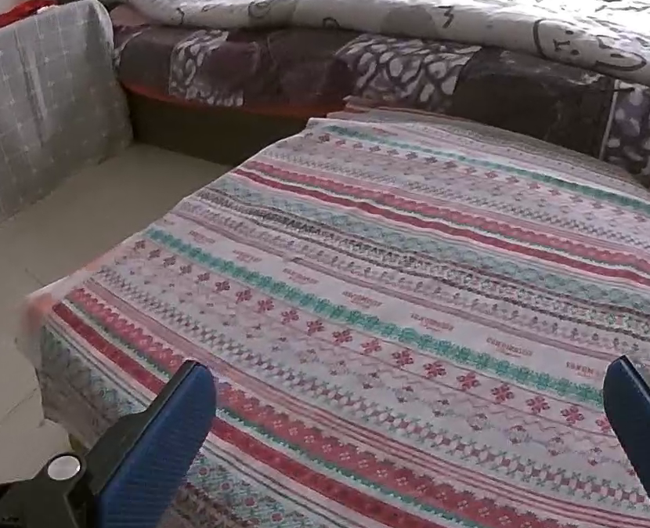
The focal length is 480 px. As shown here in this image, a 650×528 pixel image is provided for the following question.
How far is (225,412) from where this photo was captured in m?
0.360

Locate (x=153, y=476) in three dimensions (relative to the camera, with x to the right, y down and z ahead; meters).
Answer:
(-0.035, 0.041, 0.084)

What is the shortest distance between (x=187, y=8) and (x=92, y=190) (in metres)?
0.611

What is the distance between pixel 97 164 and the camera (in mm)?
1435

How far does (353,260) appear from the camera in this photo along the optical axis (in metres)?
0.492

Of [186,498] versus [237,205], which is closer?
[186,498]

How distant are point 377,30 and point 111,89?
0.918 meters

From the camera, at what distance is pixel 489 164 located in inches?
23.56

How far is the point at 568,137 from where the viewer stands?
66.3cm

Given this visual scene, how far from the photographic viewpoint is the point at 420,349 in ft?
1.269

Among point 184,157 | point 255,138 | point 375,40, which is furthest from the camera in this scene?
point 184,157

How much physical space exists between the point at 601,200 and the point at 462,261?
220mm

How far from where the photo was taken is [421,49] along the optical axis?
2.714 feet

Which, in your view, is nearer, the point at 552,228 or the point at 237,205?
the point at 552,228

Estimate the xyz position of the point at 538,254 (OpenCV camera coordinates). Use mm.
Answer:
(218, -8, 461)

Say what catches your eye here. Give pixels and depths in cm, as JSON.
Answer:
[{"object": "covered chair", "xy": [21, 105], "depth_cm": 115.3}, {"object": "striped patterned cloth", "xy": [420, 309], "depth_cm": 42.6}, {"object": "grey quilt", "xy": [460, 27], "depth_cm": 80.4}]

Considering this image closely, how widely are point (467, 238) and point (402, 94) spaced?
421mm

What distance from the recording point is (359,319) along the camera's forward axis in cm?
42.3
